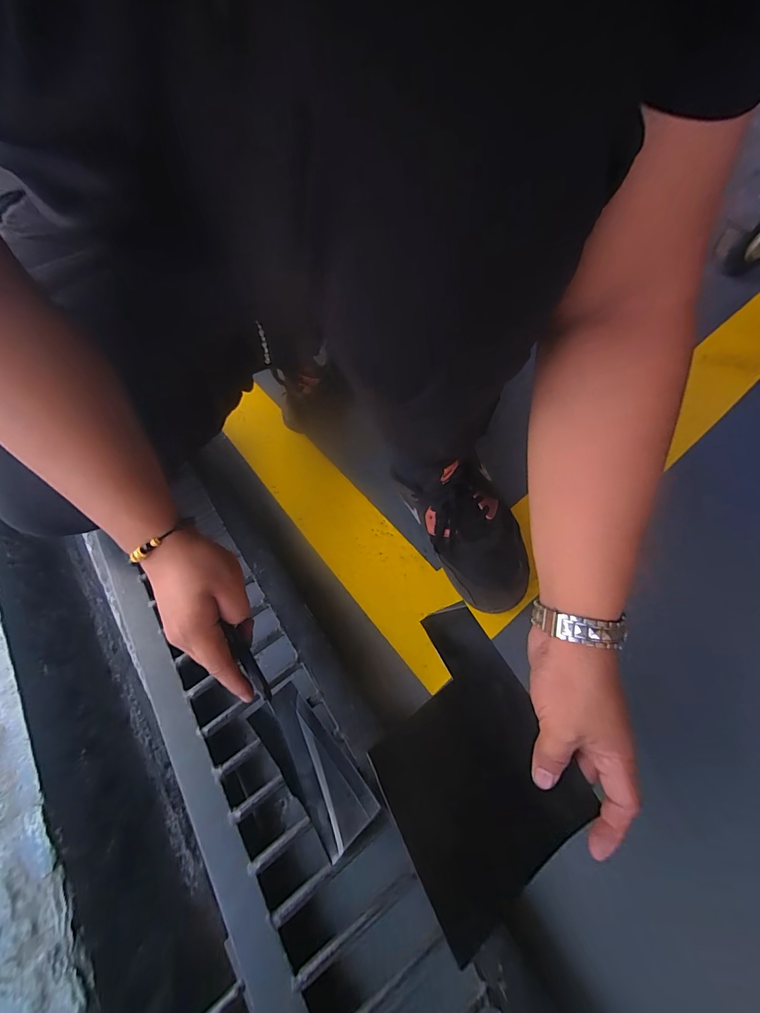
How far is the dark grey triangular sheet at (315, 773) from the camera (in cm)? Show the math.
Edge pixels: (273, 694), (359, 839)
Physical size: about 16.4 cm
Size in pixels = sqrt((359 - 273)^2 + (839 - 694)^2) = 169 px
Focal length: about 390 px
Depth = focal length * physical size / size in pixels = 390 * 16.4 / 169 = 37.8 cm
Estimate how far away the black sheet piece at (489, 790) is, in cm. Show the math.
Edge pixels: (455, 607), (464, 967)
Physical size: about 28.1 cm
Size in pixels = sqrt((464 - 455)^2 + (967 - 607)^2) = 360 px
Depth = focal length * physical size / size in pixels = 390 * 28.1 / 360 = 30.4 cm
